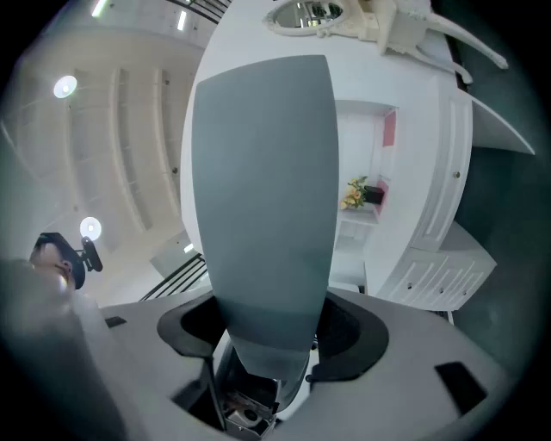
From the viewpoint of this photo, the surface at (355, 185) is 65 cm away.
From the viewpoint of this photo, the flat grey panel at (263, 189) is 6 cm away.
From the viewpoint of this photo, the surface at (161, 179) is 334 cm away.
From the viewpoint of this photo, the surface at (316, 142) is 6 cm away.
From the viewpoint of this photo, the surface at (170, 259) is 353 cm away.
From the viewpoint of this photo, the surface at (313, 208) is 6 cm away.
The surface at (191, 220) and the surface at (172, 201) differ in depth, and the closer of them is the surface at (191, 220).
